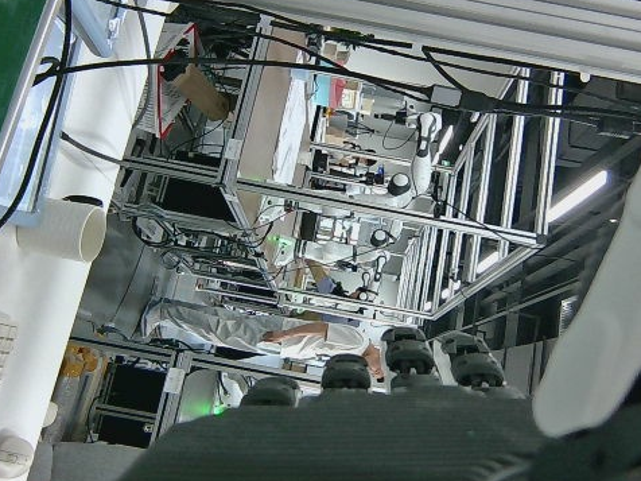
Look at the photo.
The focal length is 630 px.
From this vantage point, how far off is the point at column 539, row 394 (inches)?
4.0 inches
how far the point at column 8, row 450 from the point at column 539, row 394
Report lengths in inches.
41.0 inches
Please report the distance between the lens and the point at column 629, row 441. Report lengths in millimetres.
85 millimetres
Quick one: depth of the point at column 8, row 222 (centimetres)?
86.7 centimetres
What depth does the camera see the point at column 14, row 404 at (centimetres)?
99.3 centimetres
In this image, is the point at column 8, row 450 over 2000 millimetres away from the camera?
No
